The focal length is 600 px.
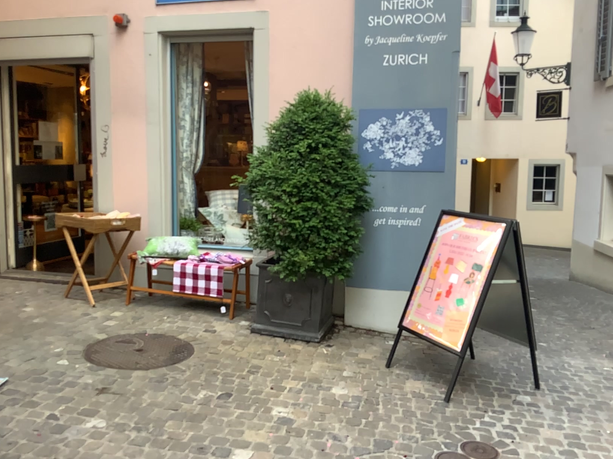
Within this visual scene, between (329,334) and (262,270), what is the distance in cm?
77

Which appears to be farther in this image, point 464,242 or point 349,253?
point 349,253

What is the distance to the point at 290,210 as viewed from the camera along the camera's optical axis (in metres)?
4.11

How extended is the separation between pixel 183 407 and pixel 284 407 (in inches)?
21.3

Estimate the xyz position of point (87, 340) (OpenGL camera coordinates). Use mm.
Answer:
(-1515, -769, -4155)

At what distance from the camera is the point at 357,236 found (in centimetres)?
430

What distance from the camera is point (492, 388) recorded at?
12.4 feet

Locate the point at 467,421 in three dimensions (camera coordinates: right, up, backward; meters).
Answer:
(0.87, -1.04, -3.24)

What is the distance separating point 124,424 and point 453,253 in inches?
87.7

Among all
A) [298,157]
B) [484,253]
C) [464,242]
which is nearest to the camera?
[484,253]

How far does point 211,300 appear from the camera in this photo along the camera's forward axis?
4.91 metres

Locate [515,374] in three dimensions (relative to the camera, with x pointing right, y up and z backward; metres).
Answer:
(1.42, -0.99, -4.09)

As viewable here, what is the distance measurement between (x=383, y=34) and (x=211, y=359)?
2798 millimetres

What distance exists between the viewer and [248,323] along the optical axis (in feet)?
15.6

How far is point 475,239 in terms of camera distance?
12.5 ft

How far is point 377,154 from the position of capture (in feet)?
15.7

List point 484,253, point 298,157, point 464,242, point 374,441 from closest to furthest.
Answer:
point 374,441 → point 484,253 → point 464,242 → point 298,157

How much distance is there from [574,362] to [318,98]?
8.92ft

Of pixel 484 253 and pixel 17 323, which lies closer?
pixel 484 253

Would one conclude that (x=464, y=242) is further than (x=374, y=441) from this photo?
Yes

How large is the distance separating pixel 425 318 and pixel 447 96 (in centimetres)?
178

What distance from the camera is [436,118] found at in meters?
4.61

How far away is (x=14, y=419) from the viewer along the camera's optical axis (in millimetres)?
2917
